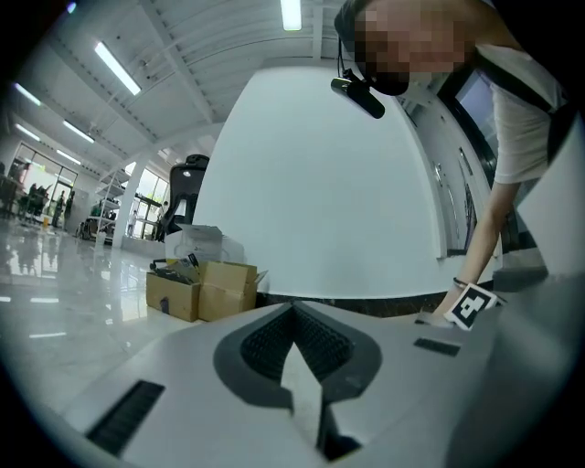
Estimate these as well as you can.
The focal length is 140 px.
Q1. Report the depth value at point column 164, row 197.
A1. 395.8 cm

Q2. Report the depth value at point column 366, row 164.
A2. 68.7 cm

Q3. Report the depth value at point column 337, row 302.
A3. 56.9 cm

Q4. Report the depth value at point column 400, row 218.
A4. 61.3 cm

